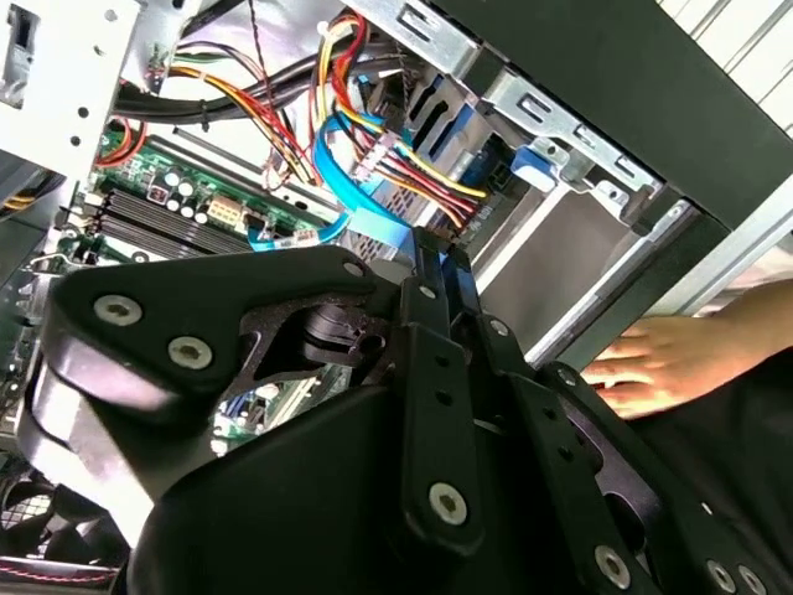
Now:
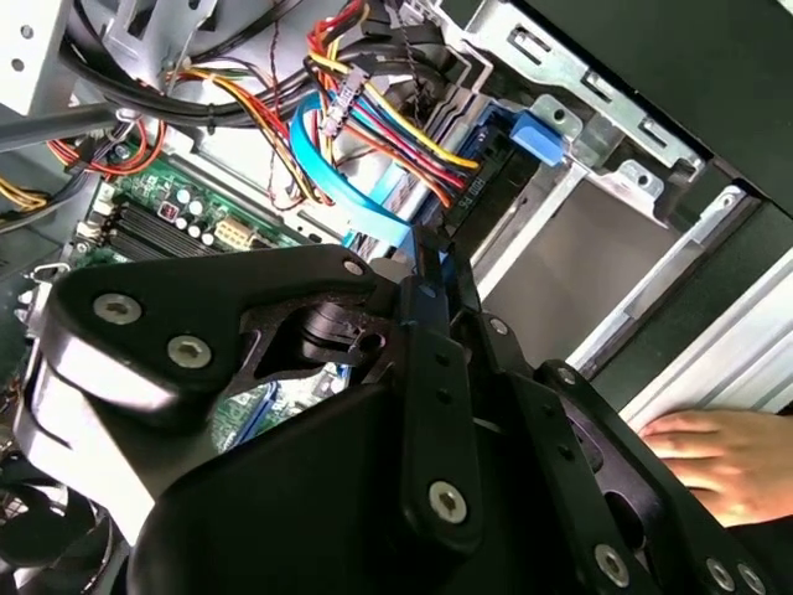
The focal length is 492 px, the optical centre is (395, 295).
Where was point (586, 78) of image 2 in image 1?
[577, 130]
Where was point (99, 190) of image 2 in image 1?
[83, 178]
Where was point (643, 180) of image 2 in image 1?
[614, 194]
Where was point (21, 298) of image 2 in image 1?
[22, 290]
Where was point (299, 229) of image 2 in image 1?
[285, 198]
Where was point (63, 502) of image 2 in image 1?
hidden
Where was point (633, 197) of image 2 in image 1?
[606, 205]
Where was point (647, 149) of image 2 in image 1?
[620, 179]
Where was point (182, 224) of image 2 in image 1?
[174, 206]
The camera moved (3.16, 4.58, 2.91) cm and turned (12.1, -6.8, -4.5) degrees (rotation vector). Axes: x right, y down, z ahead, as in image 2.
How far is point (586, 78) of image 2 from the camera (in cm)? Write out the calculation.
Match in image 1: (577, 130)
Lens distortion: small
With the camera's turn undone = (577, 130) rotated by (-12.1, 6.8, 4.5) degrees = (646, 251)
Disparity in y = 251 - 78 = 173 px
Pixels from centre = 251 - 295 = -44 px
Depth = (focal length * move down - pixels from centre * move ahead) / disparity = (492 * 4.58 - (-44) * 2.91) / 173 = (2253.36 - (-128.04)) / 173 = 2381.4 / 173 = 13.8 cm
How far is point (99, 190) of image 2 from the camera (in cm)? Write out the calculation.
Match in image 1: (83, 178)
Lens distortion: small
With the camera's turn undone = (83, 178) rotated by (-12.1, 6.8, 4.5) degrees = (172, 268)
Disparity in y = 268 - 190 = 78 px
Pixels from centre = 268 - 295 = -27 px
Depth = (focal length * move down - pixels from centre * move ahead) / disparity = (492 * 4.58 - (-27) * 2.91) / 78 = (2253.36 - (-78.57)) / 78 = 2331.93 / 78 = 29.9 cm
